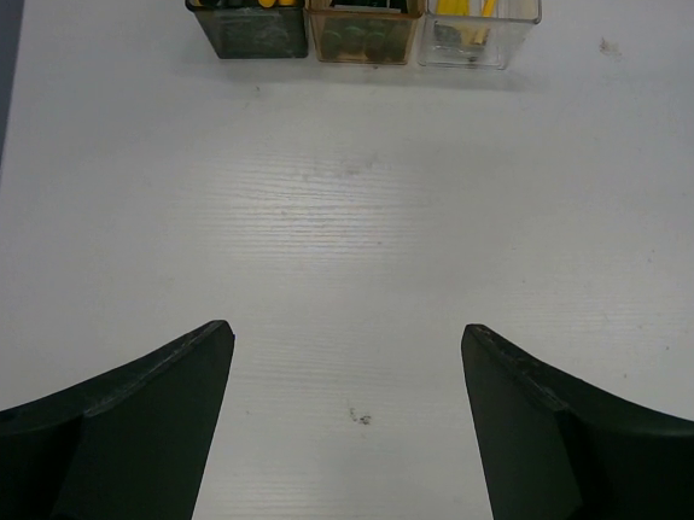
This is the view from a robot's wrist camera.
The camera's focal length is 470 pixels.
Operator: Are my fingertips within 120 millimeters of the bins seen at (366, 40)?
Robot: Nope.
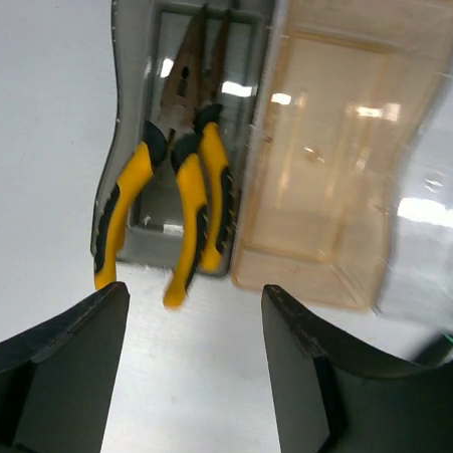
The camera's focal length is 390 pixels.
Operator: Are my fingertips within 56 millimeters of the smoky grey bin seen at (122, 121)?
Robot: Nope.
